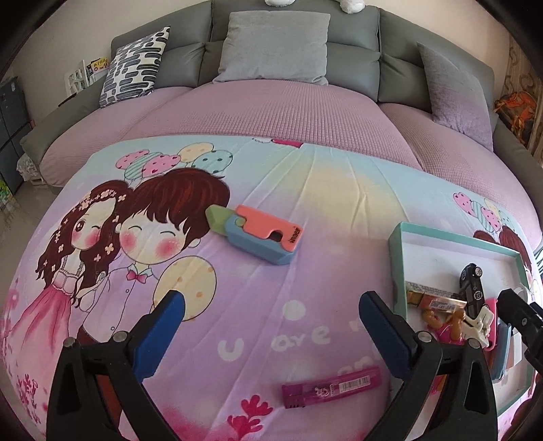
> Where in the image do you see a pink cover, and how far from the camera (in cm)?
(x=271, y=108), 41.4 cm
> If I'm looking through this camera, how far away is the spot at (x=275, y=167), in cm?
~26.6 cm
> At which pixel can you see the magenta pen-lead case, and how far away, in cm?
(x=331, y=387), 11.9 cm
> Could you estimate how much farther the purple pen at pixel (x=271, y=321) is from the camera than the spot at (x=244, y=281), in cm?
not in the image
